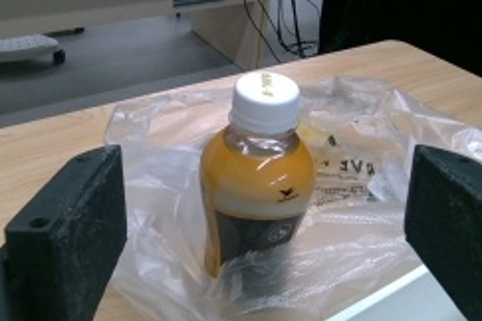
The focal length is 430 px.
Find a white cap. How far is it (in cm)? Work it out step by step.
Position in the image: (264, 100)
Edge pixels: (233, 103), (298, 103)
Apparent span = 298 - 233 = 65 px
Physical span: about 2.9 cm
Distance from the camera = focal length * physical span / apparent span = 430 * 2.9 / 65 = 19.2 cm
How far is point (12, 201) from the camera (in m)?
0.359
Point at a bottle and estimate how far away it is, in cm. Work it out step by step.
Position in the image: (256, 161)
Edge pixels: (252, 72), (261, 248)
Apparent span = sqrt((261 - 252)^2 + (248 - 72)^2) = 176 px
Physical span: about 8.6 cm
Distance from the camera = focal length * physical span / apparent span = 430 * 8.6 / 176 = 21.0 cm
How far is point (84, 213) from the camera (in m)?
0.077
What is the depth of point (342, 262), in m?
0.207
